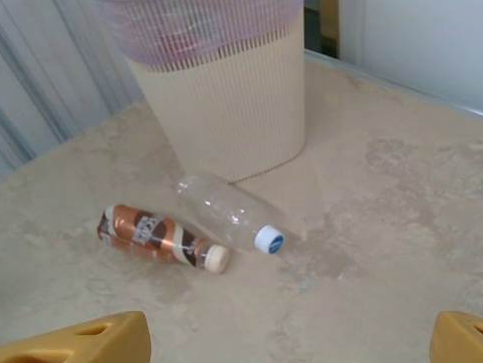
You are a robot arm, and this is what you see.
Report fingertip-to-brown-labelled bottle range. Use cm. Leave out the unit.

40.7

how do i move the hand so it points straight at the bin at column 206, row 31, left/right and up/down
Use cm.

left: 9.6 and up: 3.2

How far should I advance the hand so its fingertips are level with the bin? Use cm. Leave out the unit.

39.7

